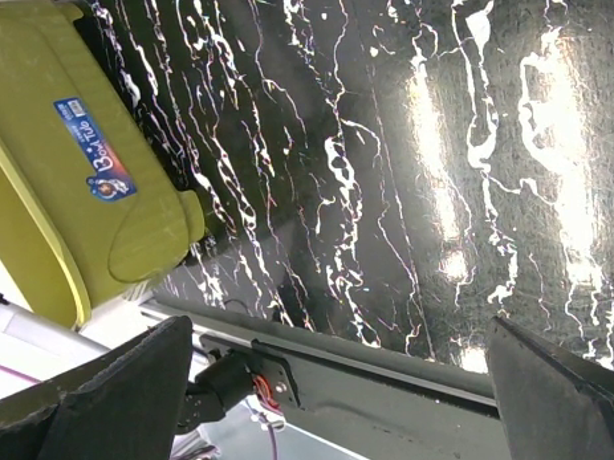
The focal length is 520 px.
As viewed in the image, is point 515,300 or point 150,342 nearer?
point 150,342

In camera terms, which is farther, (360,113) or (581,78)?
(360,113)

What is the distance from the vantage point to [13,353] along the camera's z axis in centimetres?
50.3

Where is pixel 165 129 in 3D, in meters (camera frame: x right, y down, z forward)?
(-0.159, -0.113, 0.603)

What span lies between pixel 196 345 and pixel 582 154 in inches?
25.40

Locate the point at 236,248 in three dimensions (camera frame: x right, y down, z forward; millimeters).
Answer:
(-79, 22, 599)

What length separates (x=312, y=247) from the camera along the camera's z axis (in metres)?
0.497

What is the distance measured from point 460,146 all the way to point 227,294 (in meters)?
0.409

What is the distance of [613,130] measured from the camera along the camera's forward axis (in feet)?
0.873

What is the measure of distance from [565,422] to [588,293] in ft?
0.836

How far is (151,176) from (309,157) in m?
0.219

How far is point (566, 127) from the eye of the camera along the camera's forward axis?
28.3 centimetres

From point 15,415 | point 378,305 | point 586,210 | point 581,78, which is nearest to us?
point 15,415

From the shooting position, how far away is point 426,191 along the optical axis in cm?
37.2

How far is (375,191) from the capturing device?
1.340 feet

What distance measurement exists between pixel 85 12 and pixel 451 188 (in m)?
0.497

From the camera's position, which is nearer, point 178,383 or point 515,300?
point 178,383

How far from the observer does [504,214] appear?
333mm

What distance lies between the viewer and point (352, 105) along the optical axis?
1.280 feet

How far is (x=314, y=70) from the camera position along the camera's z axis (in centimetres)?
40.4

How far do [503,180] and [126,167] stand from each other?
403 mm

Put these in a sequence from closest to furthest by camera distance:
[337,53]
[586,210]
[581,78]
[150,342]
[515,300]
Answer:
[150,342] → [581,78] → [586,210] → [515,300] → [337,53]

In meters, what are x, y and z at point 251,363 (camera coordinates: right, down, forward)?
(-0.072, 0.175, 0.677)
